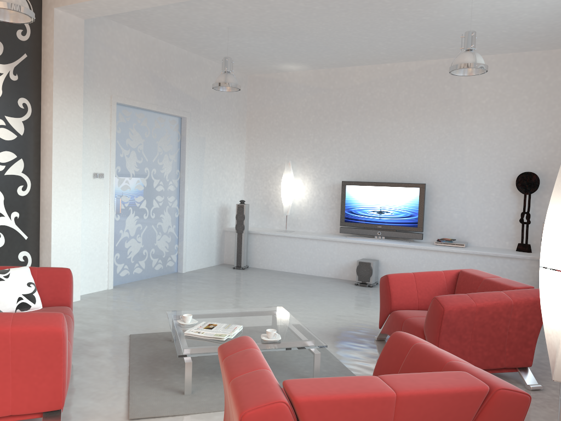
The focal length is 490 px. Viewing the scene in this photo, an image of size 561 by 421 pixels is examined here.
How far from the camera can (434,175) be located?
762 centimetres

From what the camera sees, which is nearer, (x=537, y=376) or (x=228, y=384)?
(x=228, y=384)

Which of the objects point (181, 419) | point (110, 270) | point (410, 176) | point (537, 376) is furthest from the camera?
point (410, 176)

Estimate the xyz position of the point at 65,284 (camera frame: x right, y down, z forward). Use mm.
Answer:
(-1837, 629, 4150)

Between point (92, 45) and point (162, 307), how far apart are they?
3.32 meters

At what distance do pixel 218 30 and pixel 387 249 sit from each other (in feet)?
13.0

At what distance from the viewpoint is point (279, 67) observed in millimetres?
8462

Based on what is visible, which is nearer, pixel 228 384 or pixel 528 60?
pixel 228 384

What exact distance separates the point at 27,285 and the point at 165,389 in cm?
149

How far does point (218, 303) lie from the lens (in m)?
5.92

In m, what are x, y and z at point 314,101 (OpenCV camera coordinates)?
(0.59, -1.92, 8.55)

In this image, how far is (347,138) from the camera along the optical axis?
8.28 m

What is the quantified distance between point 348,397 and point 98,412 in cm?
202

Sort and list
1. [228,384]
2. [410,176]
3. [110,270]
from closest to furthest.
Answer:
[228,384]
[110,270]
[410,176]

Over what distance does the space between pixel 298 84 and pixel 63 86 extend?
434 centimetres

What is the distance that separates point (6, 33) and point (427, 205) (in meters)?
6.07

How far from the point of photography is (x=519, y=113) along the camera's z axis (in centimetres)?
704

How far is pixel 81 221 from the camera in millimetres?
5771

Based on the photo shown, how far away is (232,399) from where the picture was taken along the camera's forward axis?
6.16ft

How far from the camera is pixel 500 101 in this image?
7148 mm

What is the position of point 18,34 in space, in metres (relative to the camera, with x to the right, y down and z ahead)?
(-2.78, -1.87, 5.17)

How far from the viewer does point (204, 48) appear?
7418 mm

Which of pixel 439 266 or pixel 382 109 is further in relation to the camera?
pixel 382 109
